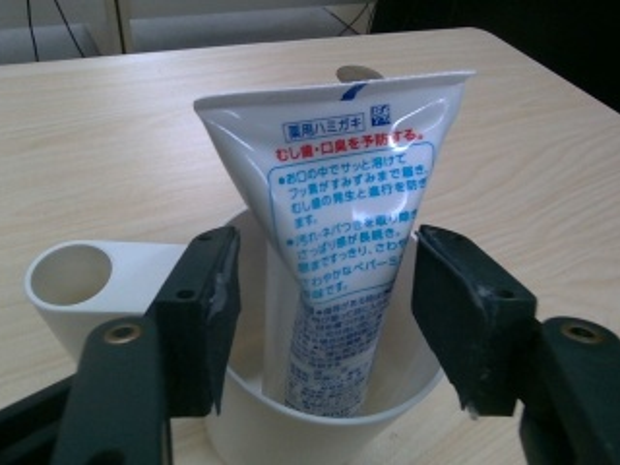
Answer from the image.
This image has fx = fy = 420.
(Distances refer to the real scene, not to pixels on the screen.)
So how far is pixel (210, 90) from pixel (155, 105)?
5.1 centimetres
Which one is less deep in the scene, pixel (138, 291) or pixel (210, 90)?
Pixel (138, 291)
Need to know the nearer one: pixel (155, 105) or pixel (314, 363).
Pixel (314, 363)
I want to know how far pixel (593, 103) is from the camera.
45.8 centimetres
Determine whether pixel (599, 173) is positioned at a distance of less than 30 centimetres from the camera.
No
